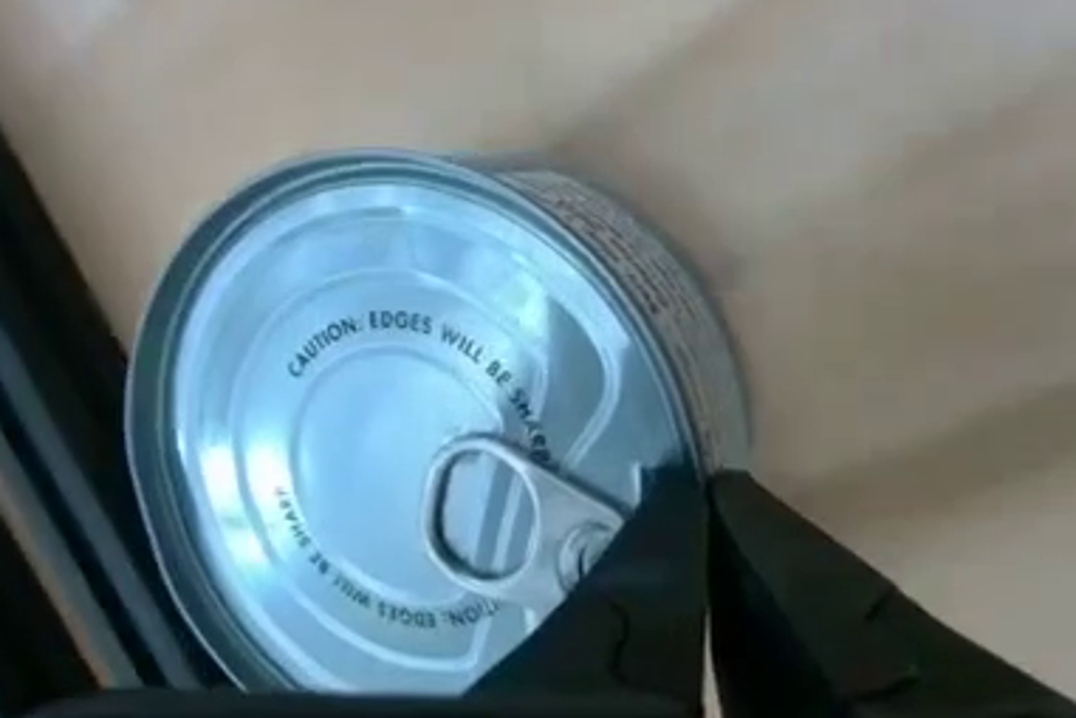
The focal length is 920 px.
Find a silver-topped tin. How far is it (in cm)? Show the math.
Position in the image: (422, 303)
Edge pixels: (171, 586), (627, 215)
Size in pixels = √((627 - 171)² + (586 - 215)²) = 588 px
Physical size ≈ 8.0 cm
Distance = focal length × physical size / size in pixels = 920 × 8.0 / 588 = 12.5 cm
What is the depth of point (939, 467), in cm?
11.3
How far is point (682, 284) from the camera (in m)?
0.12
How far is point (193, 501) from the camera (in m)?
0.13
